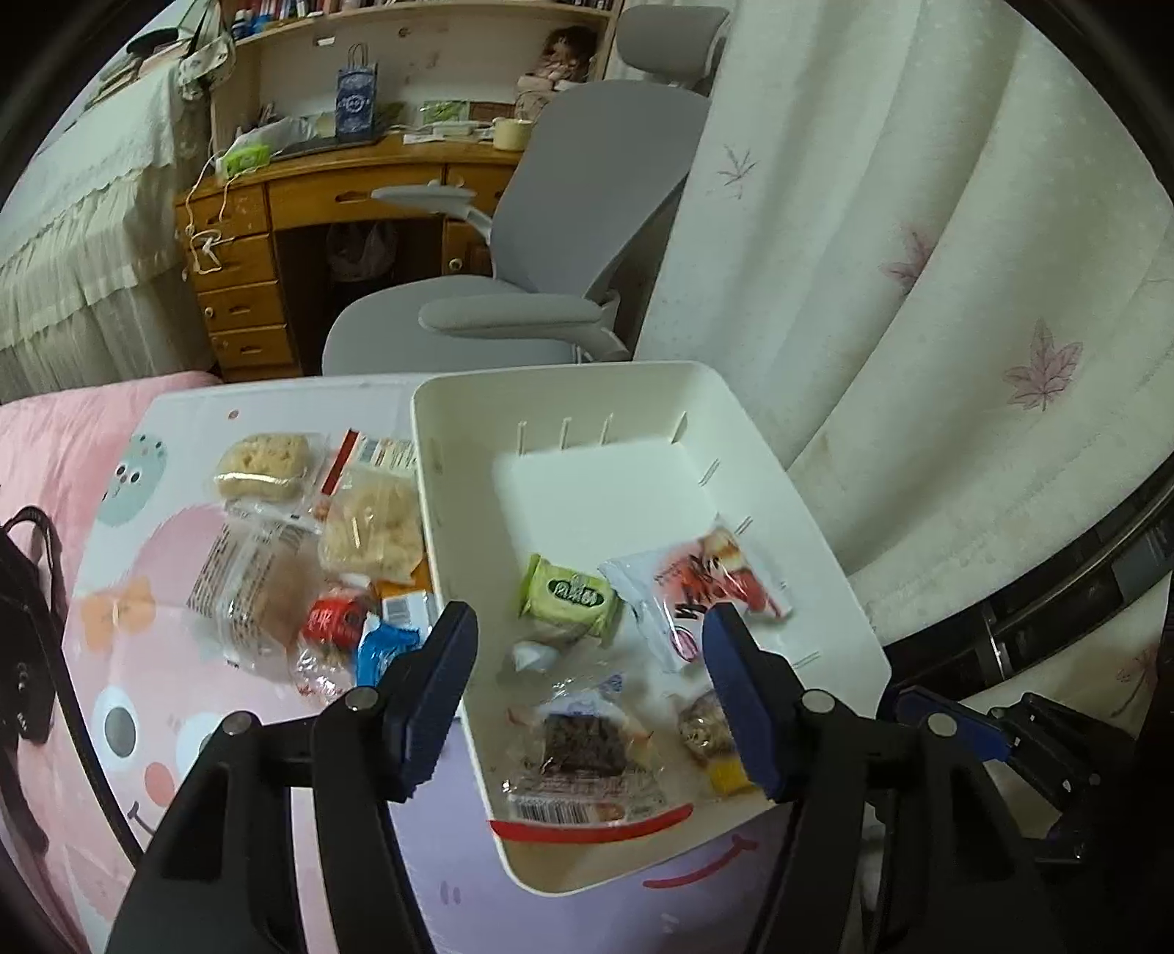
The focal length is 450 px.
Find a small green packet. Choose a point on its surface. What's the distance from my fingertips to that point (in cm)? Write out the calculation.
Where the fingertips would meet: at (583, 615), depth ~ 13.1 cm
Small green packet: at (572, 604), depth ~ 29.1 cm
Forward = object depth - fingertip depth = 29.1 - 13.1 = 16.0 cm
Right of the fingertips ~ -0.8 cm
Down from the fingertips ~ 3.5 cm
Distance = sqrt(forward**2 + right**2 + down**2) = sqrt(16.0**2 + (-0.8)**2 + 3.5**2) = 16.4 cm
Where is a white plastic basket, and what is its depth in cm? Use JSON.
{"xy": [585, 465], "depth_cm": 38.5}
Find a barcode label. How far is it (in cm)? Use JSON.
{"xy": [532, 809], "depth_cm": 16.2}
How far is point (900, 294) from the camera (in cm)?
23.1
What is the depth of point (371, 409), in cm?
38.6
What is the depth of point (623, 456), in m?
0.400
